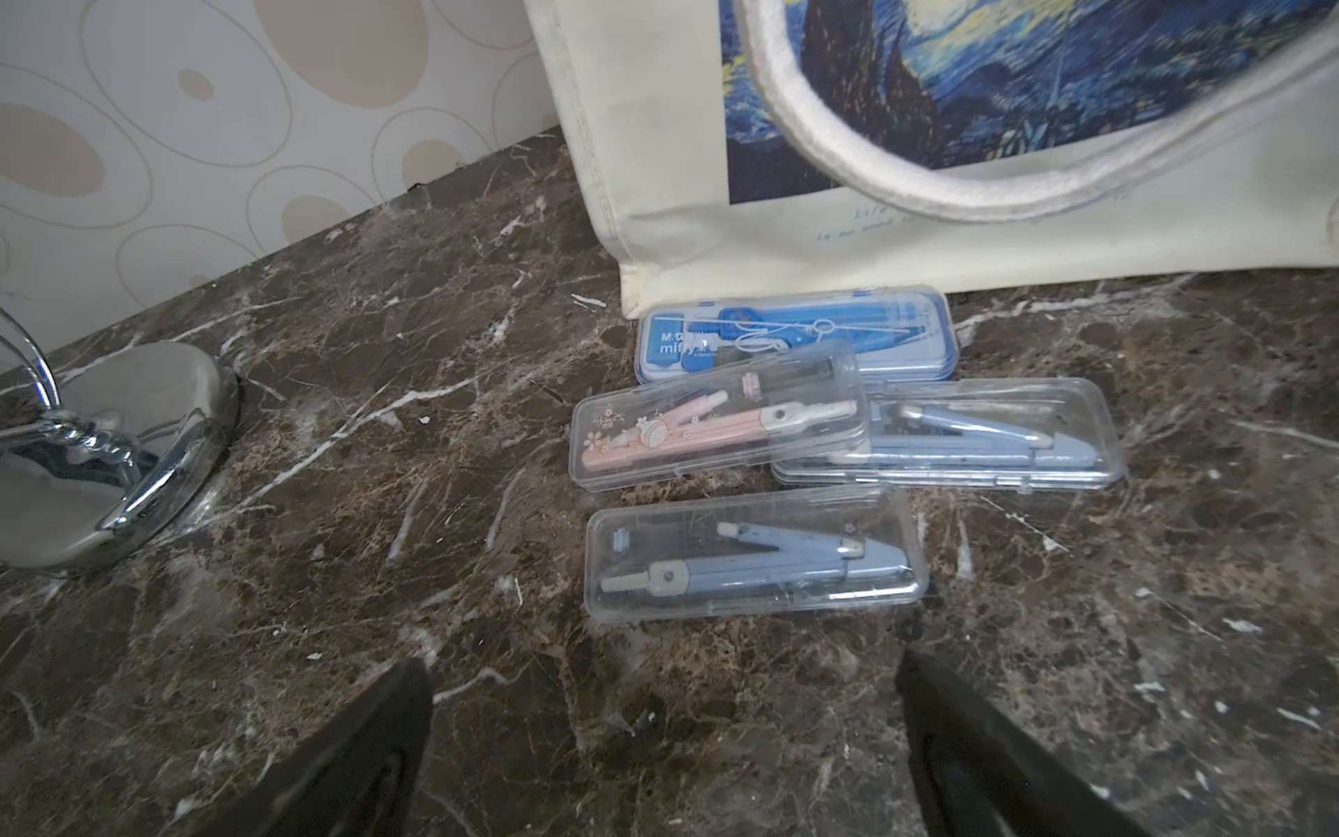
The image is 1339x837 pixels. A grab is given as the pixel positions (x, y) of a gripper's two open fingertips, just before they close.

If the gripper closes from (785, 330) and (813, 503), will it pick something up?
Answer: Yes

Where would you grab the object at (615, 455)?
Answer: [[726, 341], [759, 503]]

